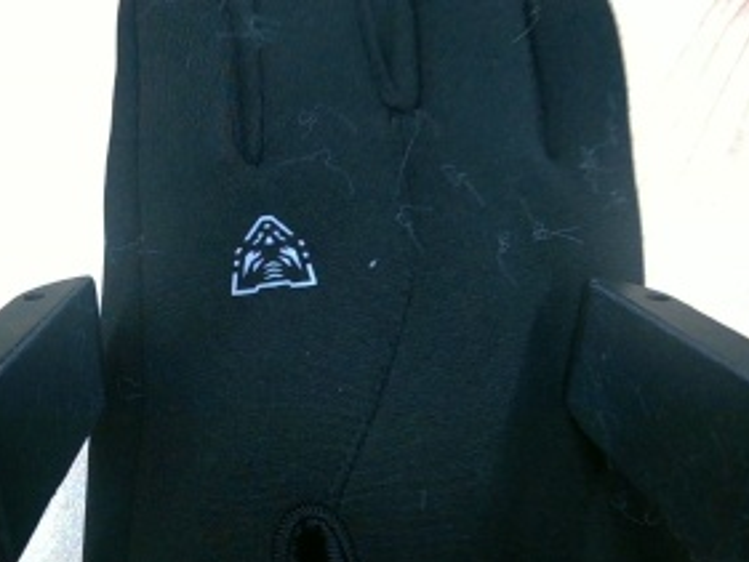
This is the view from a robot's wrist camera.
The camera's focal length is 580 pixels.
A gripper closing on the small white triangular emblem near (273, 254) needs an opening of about 13 mm.
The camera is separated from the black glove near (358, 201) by 112 mm.
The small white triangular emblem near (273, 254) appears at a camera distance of 107 mm.
